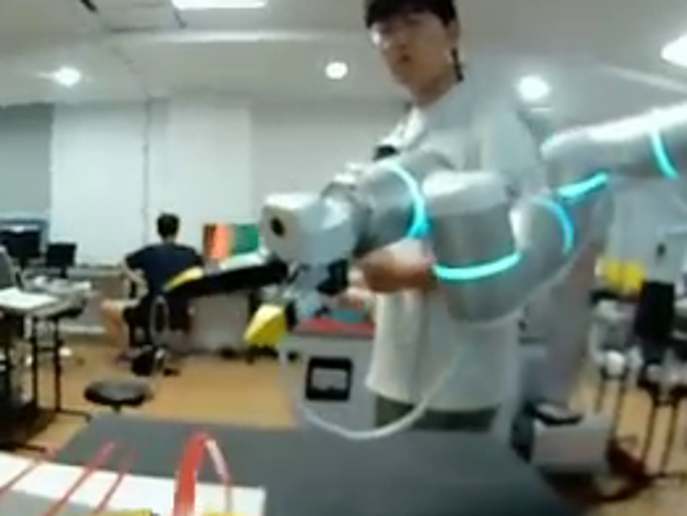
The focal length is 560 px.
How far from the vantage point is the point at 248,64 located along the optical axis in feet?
14.408

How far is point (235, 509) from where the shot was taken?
1.232ft

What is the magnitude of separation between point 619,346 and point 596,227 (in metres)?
4.090

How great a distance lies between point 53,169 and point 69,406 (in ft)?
9.326

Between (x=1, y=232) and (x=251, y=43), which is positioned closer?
(x=251, y=43)

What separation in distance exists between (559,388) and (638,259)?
10.011 ft

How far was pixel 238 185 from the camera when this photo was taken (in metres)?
5.032

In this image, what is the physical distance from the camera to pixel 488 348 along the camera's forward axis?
1.005 metres

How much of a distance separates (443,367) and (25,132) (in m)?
5.251

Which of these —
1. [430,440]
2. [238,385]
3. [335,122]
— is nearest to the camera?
[430,440]

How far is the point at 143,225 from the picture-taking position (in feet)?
16.313

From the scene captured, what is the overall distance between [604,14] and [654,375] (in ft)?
9.242

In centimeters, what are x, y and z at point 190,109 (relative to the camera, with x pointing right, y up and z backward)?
(-138.5, 141.2, -498.0)

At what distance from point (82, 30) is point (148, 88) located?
1.248 metres

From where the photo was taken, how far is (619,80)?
4.447m

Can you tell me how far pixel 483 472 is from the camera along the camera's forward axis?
29.55 inches

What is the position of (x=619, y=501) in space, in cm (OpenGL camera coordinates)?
(139.9, -109.5, -225.9)

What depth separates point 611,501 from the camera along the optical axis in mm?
2271

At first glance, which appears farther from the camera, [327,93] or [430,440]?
[327,93]

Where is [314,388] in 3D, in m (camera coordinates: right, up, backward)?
(-0.091, -0.449, -1.902)

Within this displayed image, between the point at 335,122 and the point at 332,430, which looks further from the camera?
the point at 335,122

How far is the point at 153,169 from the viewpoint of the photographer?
4970 millimetres

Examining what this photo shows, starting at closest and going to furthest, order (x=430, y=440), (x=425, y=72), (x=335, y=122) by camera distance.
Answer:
1. (x=430, y=440)
2. (x=425, y=72)
3. (x=335, y=122)
